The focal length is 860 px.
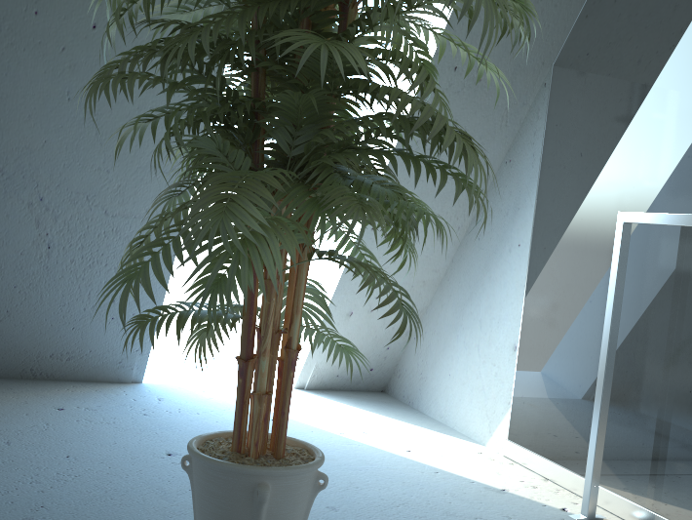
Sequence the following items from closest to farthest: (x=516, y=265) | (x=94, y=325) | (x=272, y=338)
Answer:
(x=272, y=338)
(x=516, y=265)
(x=94, y=325)

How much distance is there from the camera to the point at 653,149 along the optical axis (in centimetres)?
248

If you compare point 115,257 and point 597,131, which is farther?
point 115,257

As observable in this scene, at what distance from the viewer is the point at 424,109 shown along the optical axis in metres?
1.43

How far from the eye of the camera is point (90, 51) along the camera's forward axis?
8.36ft

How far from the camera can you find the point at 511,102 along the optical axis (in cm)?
305

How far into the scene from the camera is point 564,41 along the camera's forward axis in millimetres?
2929

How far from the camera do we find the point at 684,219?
2177 mm

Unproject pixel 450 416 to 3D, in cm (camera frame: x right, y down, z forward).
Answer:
(41, 61, 340)

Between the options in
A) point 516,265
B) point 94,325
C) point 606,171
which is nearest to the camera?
point 606,171

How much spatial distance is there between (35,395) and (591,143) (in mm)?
2122

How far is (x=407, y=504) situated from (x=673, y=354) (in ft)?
2.71

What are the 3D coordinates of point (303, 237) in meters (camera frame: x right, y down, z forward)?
(-0.07, -0.04, 1.45)

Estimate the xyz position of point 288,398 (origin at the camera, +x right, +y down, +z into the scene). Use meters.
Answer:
(-0.12, 0.28, 1.77)

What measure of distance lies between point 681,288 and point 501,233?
36.2 inches

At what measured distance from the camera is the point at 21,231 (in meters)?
2.91

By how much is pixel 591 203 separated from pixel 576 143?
22cm

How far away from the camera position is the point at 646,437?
2410 mm

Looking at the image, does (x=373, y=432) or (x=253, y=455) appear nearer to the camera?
(x=253, y=455)

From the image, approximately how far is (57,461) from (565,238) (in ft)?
5.57

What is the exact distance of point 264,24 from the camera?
1.70 meters

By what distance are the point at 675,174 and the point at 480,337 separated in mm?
1084

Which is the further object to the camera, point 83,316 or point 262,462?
point 83,316
